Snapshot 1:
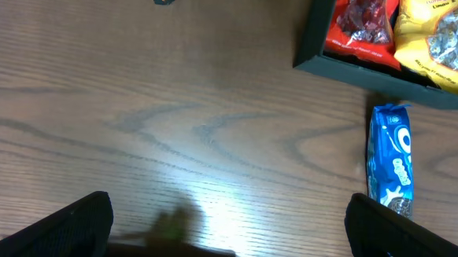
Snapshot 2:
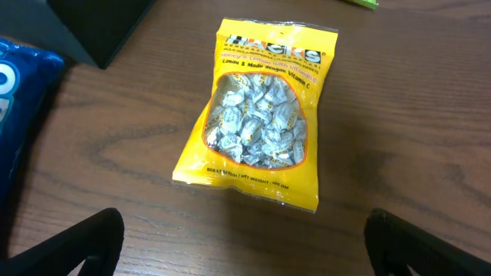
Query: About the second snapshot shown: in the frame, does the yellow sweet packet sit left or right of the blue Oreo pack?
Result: right
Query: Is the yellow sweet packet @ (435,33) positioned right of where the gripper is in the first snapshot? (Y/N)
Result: Y
